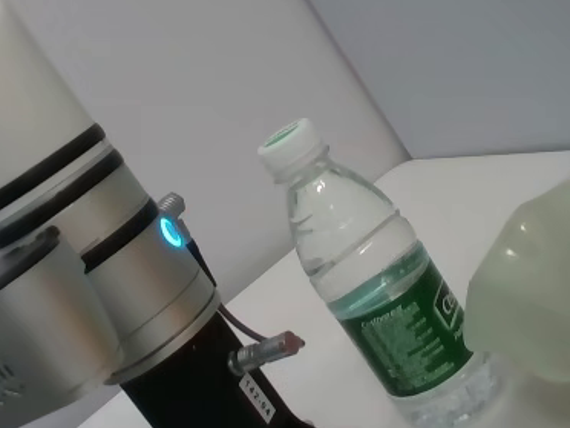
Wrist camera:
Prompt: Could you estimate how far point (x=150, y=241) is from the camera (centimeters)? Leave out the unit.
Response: 34.3

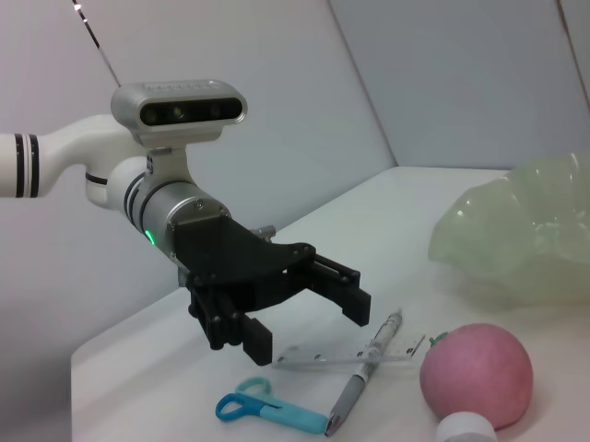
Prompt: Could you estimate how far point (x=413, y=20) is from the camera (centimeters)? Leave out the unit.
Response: 74.0

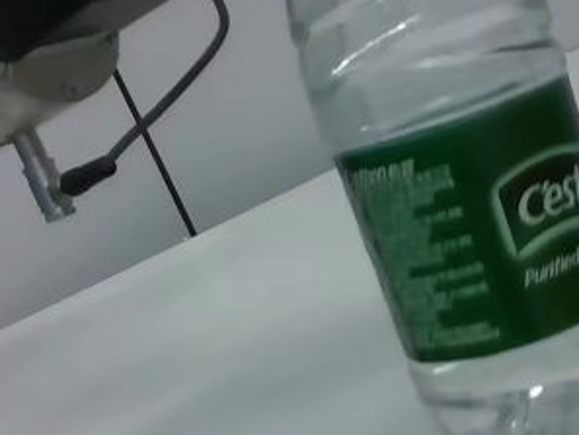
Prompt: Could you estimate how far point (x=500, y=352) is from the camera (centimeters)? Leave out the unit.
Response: 24.3

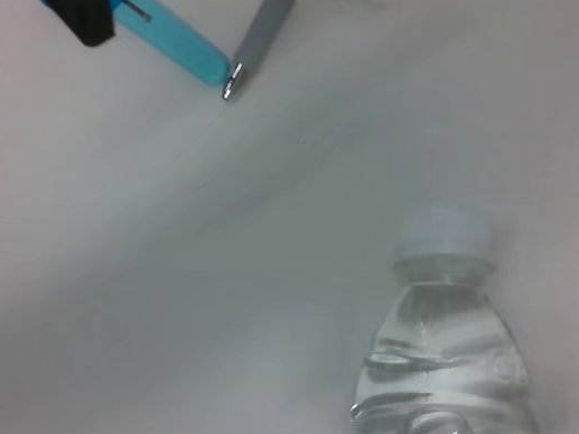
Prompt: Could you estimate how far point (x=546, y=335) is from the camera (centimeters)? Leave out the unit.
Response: 23.7

